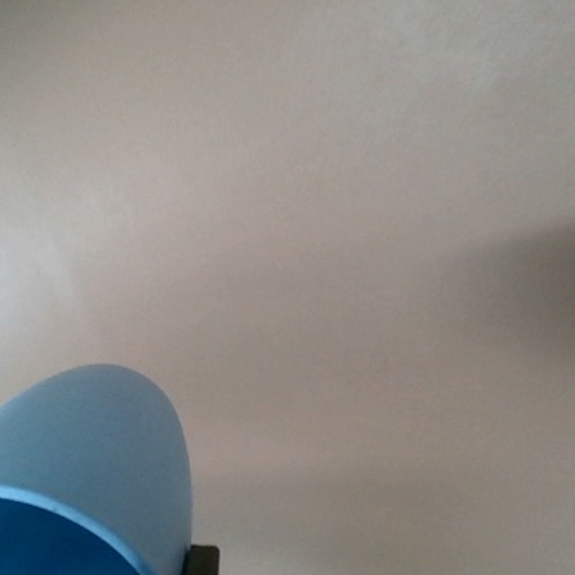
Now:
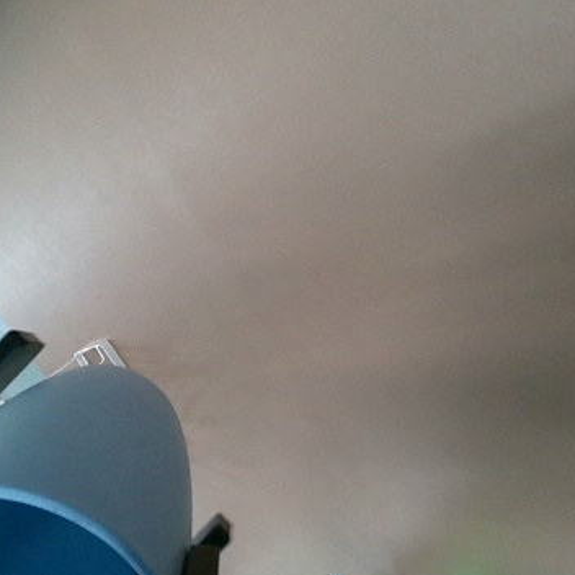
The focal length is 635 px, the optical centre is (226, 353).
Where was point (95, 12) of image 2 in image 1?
[13, 113]
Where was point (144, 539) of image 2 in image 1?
on the gripper
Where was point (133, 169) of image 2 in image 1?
[32, 259]
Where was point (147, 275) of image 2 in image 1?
[35, 361]
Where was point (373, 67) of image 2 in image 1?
[257, 212]
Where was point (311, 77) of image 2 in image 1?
[203, 209]
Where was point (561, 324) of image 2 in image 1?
[404, 459]
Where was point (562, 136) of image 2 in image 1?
[409, 298]
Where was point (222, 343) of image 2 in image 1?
hidden
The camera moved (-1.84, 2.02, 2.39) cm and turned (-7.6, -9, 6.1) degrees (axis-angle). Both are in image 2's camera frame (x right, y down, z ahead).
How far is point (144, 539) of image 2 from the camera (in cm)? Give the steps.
Match in image 1: it moves with the camera, so can't triangulate
Depth ~ 13.2 cm
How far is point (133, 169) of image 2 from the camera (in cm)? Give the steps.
Match in image 1: (32, 259)
Lens distortion: small
With the camera's turn undone = (32, 259) rotated by (7.6, 9, -6.1) degrees = (120, 192)
Parallax in y = 192 - 169 = 23 px
Pixels from centre = 192 - 353 = -161 px
Depth = (focal length * move down - pixels from centre * move ahead) / parallax = (635 * 2.02 - (-161) * 2.39) / 23 = (1282.7 - (-384.79)) / 23 = 1667.49 / 23 = 72.5 cm
